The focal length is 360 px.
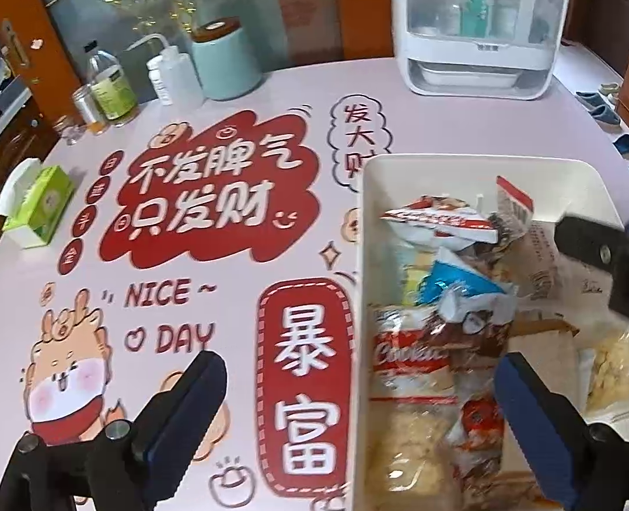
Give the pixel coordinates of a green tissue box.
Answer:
(38, 205)

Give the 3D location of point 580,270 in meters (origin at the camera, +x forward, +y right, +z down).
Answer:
(0.250, 0.231, 0.013)

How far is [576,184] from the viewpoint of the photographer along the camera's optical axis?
29.4 centimetres

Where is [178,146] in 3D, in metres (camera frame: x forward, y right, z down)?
(0.547, -0.228, -0.179)

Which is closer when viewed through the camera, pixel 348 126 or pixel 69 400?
pixel 69 400

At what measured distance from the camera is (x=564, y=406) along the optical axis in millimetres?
70

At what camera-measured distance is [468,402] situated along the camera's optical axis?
0.799ft

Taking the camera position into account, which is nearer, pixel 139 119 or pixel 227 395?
pixel 227 395

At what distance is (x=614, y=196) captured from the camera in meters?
0.347

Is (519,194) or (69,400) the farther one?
(69,400)

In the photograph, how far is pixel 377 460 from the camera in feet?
0.760

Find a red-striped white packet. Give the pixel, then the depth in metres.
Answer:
(437, 220), 0.278 metres

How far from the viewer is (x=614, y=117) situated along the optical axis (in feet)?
4.594

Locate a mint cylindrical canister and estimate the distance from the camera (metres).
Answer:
(227, 59), 0.534 metres

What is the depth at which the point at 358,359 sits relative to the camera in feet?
0.725

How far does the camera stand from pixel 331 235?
390 mm

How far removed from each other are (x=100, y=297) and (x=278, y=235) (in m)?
0.250

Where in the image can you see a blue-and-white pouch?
(449, 281)

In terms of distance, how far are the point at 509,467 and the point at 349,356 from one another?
0.168 meters

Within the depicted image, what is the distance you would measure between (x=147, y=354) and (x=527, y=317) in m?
0.369

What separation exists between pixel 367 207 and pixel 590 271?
0.704 feet

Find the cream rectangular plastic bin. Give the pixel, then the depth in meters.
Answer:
[481, 170], 0.313 meters
